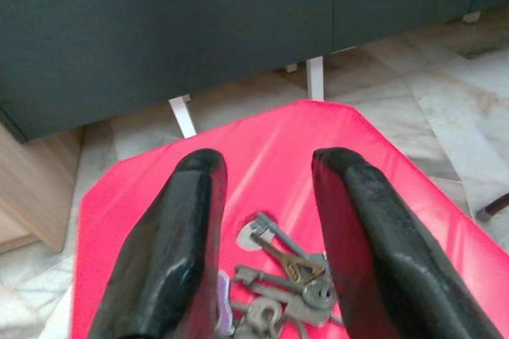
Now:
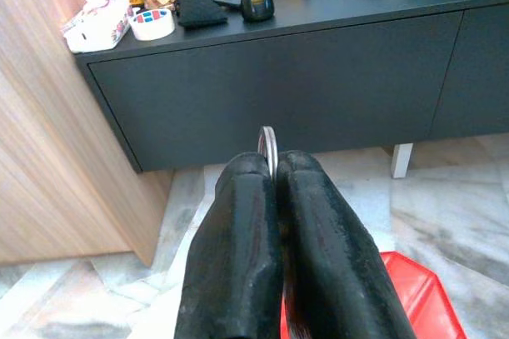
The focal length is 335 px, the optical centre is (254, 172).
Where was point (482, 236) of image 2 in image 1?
[404, 140]
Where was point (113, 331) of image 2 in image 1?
[21, 331]
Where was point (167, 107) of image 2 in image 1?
[35, 46]
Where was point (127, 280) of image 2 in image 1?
[34, 273]
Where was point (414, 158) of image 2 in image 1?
[328, 88]
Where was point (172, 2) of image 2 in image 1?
out of view
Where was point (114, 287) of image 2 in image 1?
[19, 284]
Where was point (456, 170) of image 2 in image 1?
[369, 91]
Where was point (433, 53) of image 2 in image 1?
out of view
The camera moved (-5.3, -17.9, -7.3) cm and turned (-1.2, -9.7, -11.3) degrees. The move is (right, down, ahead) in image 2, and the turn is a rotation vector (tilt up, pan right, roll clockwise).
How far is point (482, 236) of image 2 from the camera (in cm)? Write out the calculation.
Same point in image 1: (404, 140)
Lens distortion: small
With the camera's turn undone = (404, 140) rotated by (1.2, 9.7, 11.3) degrees = (483, 168)
Parallax in y = 168 − 236 = -68 px
Pixels from centre = 168 − 172 = -4 px
Depth = (focal length × move down − pixels from centre × move ahead) / parallax = (335 × (-17.9) − (-4) × (-7.3)) / (-68) = (-5996.5 − 29.2) / (-68) = -6025.7 / (-68) = 88.6 cm
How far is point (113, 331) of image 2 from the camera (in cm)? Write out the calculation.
Same point in image 1: (21, 331)
Lens distortion: small
With the camera's turn undone = (21, 331) rotated by (1.2, 9.7, 11.3) degrees = (76, 269)
Parallax in y = 269 − 331 = -62 px
Pixels from centre = 269 − 172 = 97 px
Depth = (focal length × move down − pixels from centre × move ahead) / parallax = (335 × (-17.9) − 97 × (-7.3)) / (-62) = (-5996.5 − (-708.1)) / (-62) = -5288.4 / (-62) = 85.3 cm
